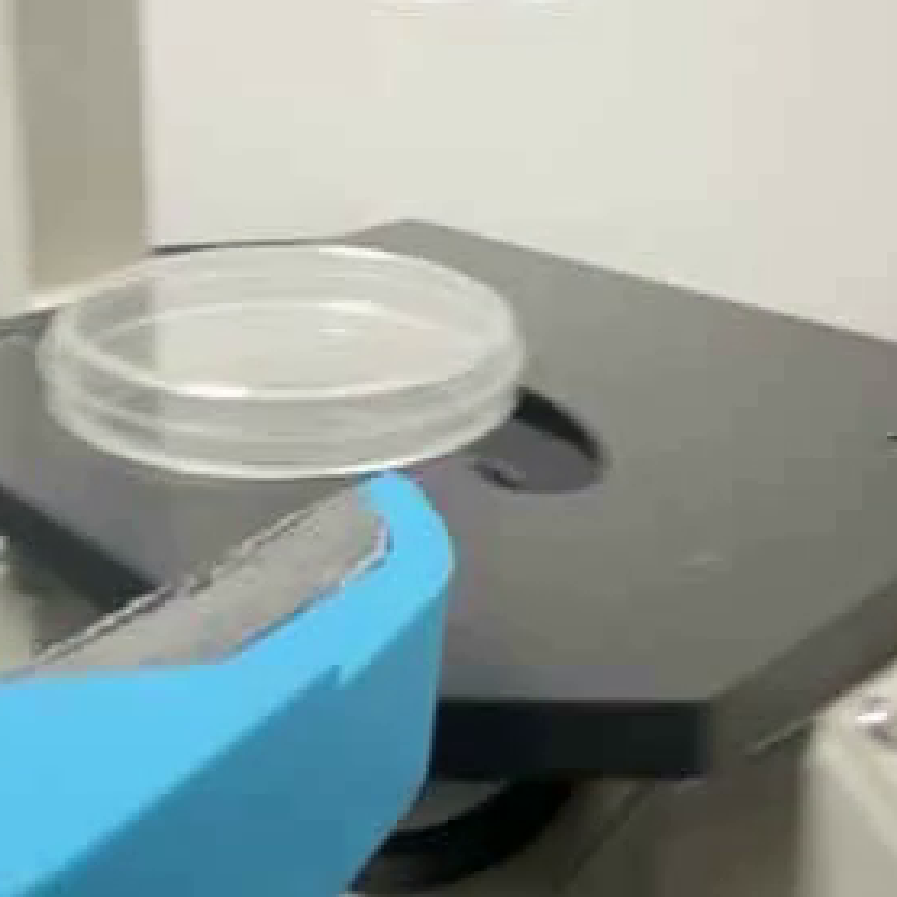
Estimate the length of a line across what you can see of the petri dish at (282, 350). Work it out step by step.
Physical span ≈ 9.4 cm
Edges: (37, 362), (524, 362)
Span in pixels = 524 - 37 = 487 px
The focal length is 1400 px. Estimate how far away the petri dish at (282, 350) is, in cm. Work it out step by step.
Distance = focal length · physical span / span in pixels = 1400 · 9.4 / 487 = 27.0 cm
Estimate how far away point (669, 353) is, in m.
0.285
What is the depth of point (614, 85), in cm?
83.5
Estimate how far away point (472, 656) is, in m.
0.184
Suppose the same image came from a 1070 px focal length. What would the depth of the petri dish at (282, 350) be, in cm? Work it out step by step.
Distance = focal length · physical span / span in pixels = 1070 · 9.4 / 487 = 20.7 cm
